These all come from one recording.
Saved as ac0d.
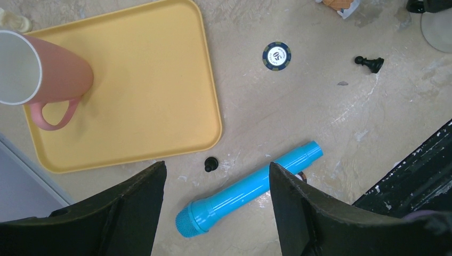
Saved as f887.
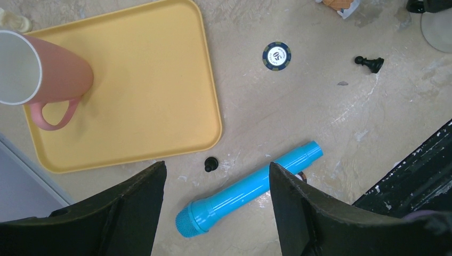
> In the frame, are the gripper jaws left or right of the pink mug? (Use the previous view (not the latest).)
right
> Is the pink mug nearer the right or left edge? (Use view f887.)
left
